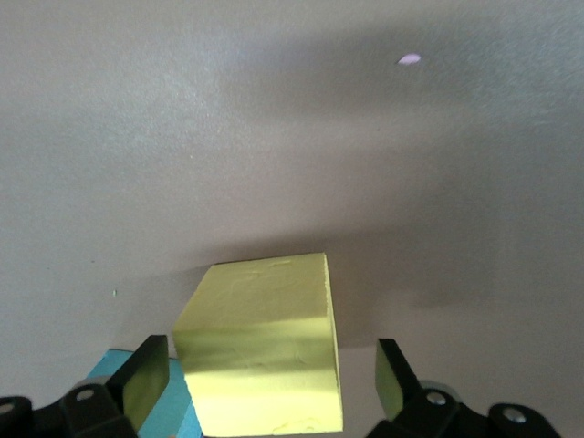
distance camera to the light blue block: 7.4 inches
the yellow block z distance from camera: 5.6 inches
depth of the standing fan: not in frame
